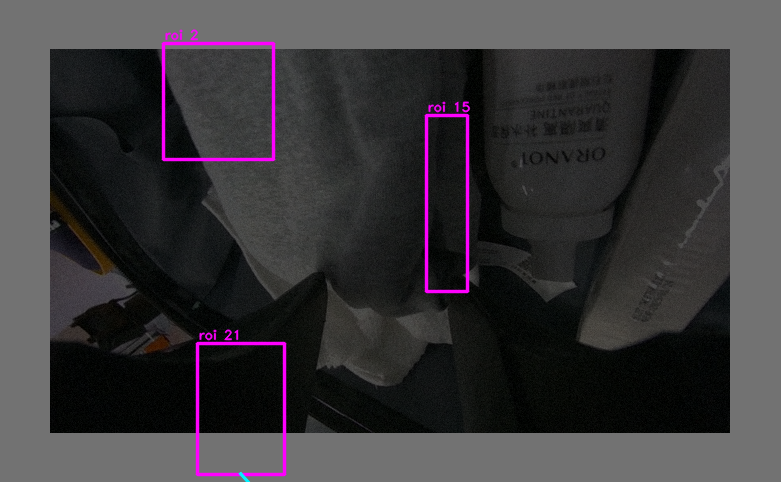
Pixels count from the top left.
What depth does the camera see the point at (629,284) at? 11.2 cm.
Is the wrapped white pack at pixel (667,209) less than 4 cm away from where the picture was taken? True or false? False.
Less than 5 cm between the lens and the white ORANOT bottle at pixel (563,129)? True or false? False.
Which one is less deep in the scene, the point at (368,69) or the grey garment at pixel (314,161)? The point at (368,69).
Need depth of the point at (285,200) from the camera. 14.2 cm.
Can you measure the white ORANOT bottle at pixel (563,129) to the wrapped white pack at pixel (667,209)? 3.4 cm.
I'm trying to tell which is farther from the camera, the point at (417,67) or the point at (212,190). The point at (212,190).
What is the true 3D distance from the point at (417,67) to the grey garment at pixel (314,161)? 5.0 cm.
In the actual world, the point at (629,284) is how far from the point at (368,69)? 10.6 cm.
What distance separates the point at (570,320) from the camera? 18.2 cm.
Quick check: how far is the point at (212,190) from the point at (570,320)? 25.5 cm.
